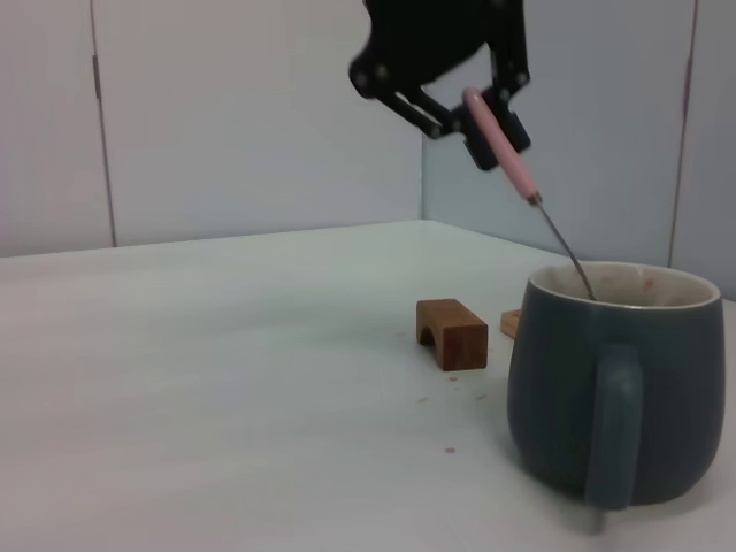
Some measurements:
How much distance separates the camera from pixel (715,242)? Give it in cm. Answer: 62.2 cm
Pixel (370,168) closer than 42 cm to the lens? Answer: no
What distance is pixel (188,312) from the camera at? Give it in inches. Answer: 22.1 in
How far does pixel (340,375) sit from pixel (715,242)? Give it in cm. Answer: 38.5 cm
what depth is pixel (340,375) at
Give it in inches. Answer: 17.0 in
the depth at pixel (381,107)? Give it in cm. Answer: 91.4 cm
